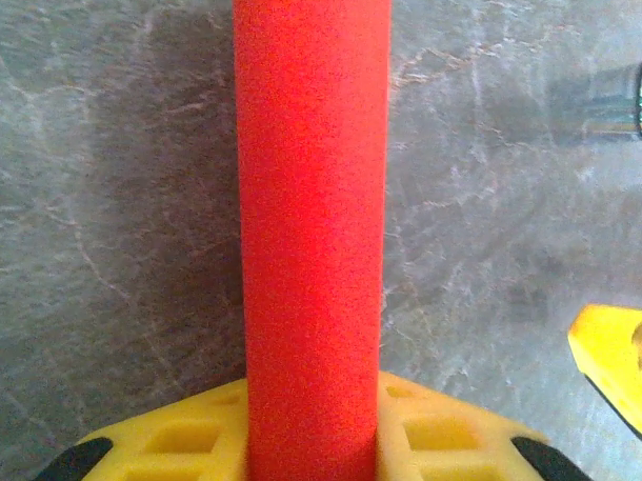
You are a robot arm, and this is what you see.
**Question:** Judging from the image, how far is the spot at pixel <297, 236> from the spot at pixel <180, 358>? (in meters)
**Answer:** 0.065 m

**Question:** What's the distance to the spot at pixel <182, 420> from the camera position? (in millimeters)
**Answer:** 70 mm

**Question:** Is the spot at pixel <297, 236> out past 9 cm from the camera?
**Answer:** no

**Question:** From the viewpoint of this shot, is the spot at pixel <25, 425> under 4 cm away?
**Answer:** no

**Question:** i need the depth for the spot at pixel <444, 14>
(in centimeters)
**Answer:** 16.4 cm

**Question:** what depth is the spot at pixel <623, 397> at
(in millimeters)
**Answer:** 162 mm

